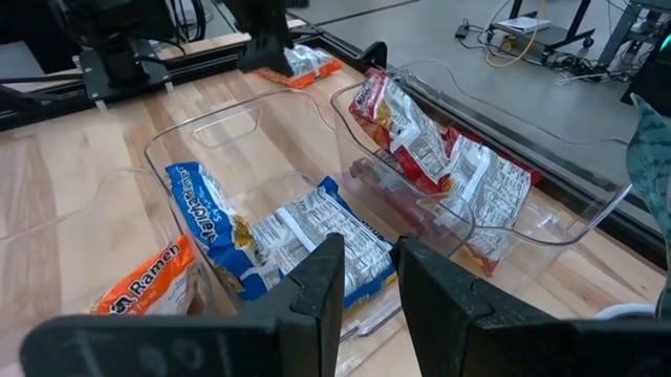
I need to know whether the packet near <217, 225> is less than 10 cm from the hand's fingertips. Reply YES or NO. NO.
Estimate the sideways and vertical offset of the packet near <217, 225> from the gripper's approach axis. Left 9.5 cm / down 4.7 cm.
